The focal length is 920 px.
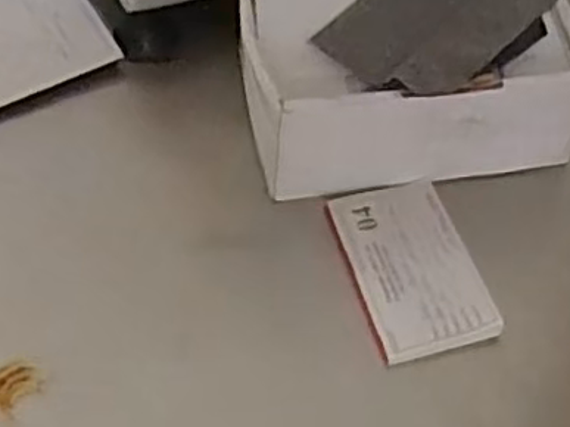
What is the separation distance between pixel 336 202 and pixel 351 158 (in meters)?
0.033

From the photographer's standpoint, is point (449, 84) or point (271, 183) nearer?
point (449, 84)

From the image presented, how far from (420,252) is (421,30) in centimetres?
13.2

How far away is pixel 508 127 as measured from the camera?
54.1 cm

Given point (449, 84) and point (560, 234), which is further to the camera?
point (560, 234)

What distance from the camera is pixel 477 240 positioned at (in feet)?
1.973

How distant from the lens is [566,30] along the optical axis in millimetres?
559

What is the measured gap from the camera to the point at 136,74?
62.9 cm

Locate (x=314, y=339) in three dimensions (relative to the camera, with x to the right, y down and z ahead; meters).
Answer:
(0.017, 0.070, 0.524)

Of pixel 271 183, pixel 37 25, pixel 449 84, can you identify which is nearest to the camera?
pixel 449 84

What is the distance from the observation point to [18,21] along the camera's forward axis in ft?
2.061

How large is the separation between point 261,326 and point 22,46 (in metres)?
0.248

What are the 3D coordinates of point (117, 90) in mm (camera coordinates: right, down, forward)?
(-112, -83, 625)

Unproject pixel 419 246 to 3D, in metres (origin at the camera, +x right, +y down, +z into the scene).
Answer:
(0.080, 0.020, 0.548)

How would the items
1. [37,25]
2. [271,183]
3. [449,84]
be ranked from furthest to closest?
[37,25] > [271,183] > [449,84]

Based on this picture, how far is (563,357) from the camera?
536mm

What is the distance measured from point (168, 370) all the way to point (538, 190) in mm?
270

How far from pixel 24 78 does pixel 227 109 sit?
0.129m

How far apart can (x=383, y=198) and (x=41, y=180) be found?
8.41 inches

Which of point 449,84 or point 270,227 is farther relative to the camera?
point 270,227

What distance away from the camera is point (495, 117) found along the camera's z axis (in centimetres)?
53.0

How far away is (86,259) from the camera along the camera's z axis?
1.845 feet

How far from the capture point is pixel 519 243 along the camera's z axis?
59.6 cm
